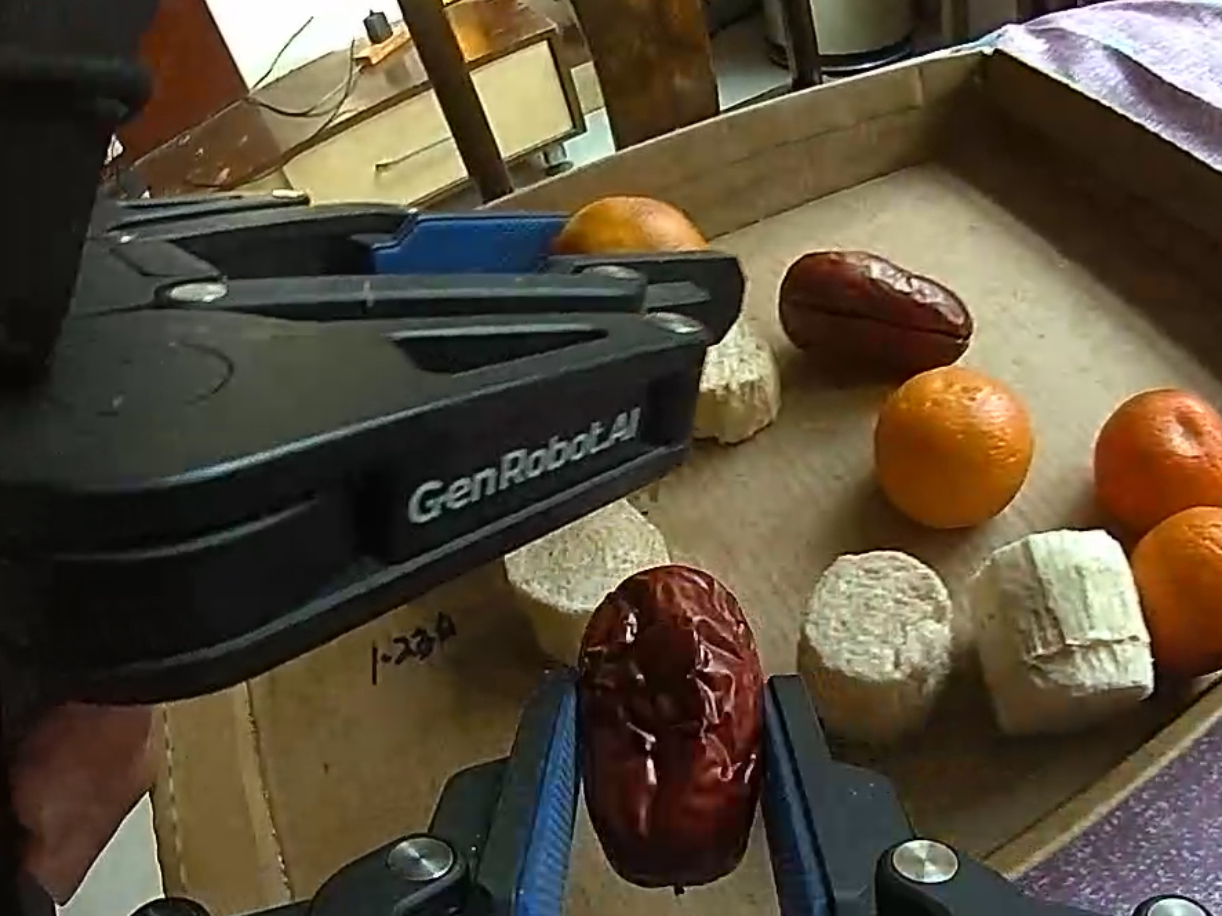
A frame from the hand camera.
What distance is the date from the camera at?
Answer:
about 4.1 inches
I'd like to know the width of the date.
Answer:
about 0.9 inches
